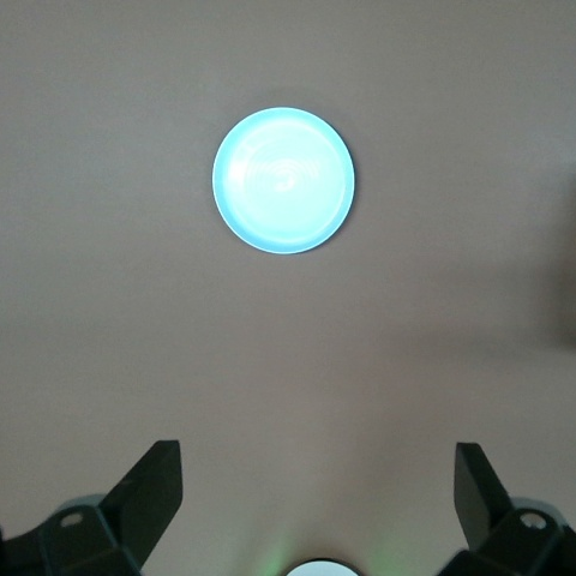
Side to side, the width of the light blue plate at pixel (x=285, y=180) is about 18 centimeters.
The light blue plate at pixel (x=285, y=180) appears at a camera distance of 61 centimeters.
